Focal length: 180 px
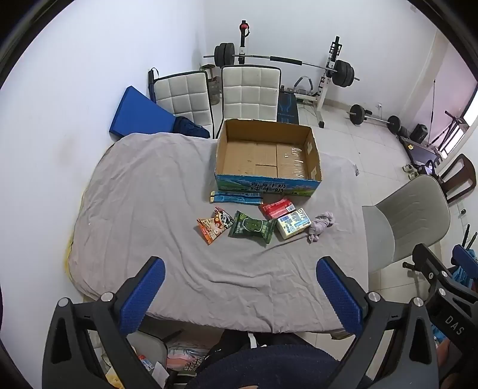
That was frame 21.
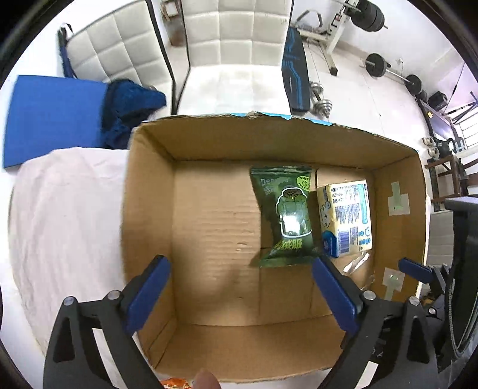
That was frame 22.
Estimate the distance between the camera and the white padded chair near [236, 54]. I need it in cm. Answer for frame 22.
roughly 55.8 cm
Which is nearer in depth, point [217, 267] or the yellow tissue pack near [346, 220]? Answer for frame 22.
the yellow tissue pack near [346, 220]
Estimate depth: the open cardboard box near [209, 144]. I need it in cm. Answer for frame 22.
roughly 19.3 cm
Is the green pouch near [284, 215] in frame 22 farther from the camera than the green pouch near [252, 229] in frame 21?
no
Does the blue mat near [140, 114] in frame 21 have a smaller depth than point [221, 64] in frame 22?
no
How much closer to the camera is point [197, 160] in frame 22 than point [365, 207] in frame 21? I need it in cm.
65.8 cm
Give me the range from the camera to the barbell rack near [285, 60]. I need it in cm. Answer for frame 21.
roughly 138.6 cm
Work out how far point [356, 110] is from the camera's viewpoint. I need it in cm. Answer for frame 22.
roughly 105.9 cm
